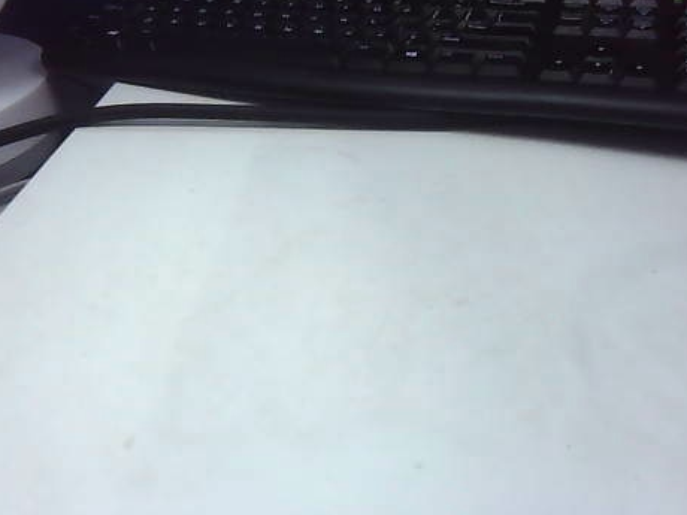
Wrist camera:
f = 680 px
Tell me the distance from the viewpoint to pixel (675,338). Depth: 225 millimeters.
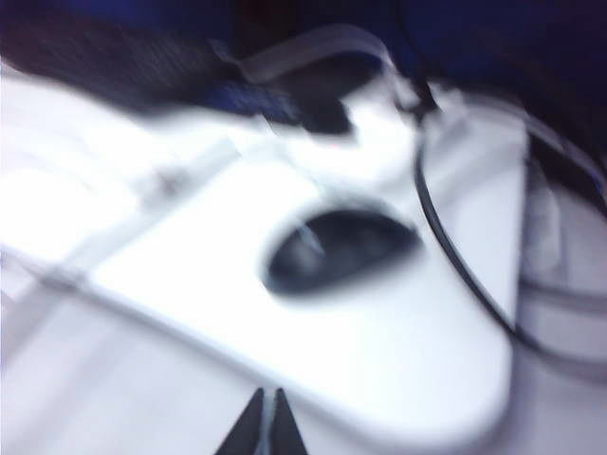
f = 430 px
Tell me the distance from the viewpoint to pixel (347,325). Depth: 237 millimeters.
